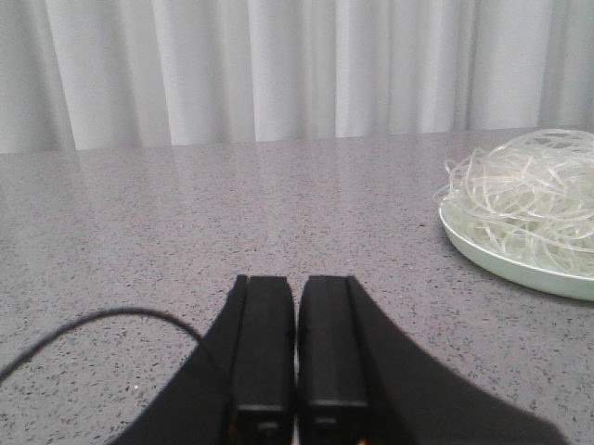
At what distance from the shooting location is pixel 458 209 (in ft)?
1.139

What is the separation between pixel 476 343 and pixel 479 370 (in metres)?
0.021

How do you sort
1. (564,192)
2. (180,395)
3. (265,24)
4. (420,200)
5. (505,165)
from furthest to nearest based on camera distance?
1. (265,24)
2. (420,200)
3. (505,165)
4. (564,192)
5. (180,395)

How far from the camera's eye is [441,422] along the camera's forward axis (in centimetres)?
6.1

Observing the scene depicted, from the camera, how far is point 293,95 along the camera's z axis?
2.399 ft

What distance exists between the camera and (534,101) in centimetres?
69.6

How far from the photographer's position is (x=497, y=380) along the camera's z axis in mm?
220

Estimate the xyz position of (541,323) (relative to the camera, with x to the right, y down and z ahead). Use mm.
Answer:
(137, 68, 258)

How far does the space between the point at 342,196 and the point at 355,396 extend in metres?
0.401

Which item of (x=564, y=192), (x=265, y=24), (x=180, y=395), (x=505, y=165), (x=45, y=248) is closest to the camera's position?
(x=180, y=395)

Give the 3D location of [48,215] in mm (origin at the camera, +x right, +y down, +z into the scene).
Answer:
(-262, 14, 483)

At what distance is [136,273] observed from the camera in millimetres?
346

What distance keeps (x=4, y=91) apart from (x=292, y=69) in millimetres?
449

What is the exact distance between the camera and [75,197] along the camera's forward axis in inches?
20.94

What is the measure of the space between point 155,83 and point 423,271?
21.87 inches

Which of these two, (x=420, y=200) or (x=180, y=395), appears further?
(x=420, y=200)

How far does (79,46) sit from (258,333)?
72.9 centimetres

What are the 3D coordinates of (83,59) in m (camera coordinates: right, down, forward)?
(-0.327, -0.217, 0.699)

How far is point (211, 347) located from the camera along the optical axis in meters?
0.084

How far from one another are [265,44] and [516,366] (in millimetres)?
576

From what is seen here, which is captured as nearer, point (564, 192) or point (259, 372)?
point (259, 372)

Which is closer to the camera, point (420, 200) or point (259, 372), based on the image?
point (259, 372)

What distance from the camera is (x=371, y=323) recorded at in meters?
0.090
